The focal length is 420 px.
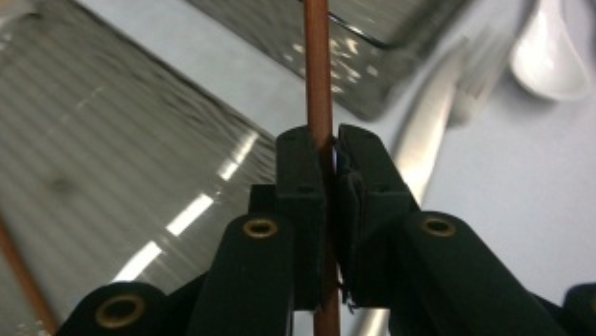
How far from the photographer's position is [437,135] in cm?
24.0

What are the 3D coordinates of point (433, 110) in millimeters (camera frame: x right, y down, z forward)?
(79, -34, 244)

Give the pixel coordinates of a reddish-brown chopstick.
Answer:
[318, 24]

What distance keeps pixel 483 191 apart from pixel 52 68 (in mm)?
284

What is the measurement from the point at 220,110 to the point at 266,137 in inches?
0.99

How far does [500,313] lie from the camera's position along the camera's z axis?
2.18 inches

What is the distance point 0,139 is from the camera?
25.7 centimetres

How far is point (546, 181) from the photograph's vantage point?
0.776ft

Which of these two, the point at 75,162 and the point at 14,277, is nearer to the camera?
the point at 14,277

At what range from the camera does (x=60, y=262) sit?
230mm

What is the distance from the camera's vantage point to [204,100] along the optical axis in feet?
0.60

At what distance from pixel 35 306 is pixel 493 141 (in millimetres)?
271

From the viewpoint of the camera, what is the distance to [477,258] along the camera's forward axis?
0.217 feet

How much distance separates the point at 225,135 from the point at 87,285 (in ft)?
0.37

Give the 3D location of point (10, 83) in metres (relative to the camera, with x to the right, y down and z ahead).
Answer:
(-0.194, -0.057, 0.271)

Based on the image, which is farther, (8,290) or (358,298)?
(8,290)

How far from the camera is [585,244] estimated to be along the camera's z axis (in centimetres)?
22.4

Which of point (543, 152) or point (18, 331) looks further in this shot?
point (543, 152)
